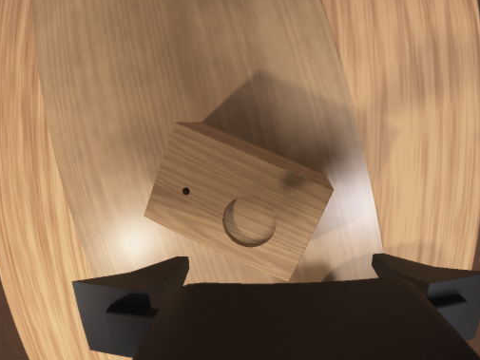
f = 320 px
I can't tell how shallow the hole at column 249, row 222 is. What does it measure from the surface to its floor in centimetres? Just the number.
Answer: 0.6
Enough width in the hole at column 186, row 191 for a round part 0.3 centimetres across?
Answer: yes
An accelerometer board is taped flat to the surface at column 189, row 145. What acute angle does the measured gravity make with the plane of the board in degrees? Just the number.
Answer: 90
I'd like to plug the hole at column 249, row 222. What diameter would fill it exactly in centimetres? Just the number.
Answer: 3.3
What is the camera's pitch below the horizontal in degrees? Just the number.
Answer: 76
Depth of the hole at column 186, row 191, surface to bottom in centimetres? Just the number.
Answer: 0.7
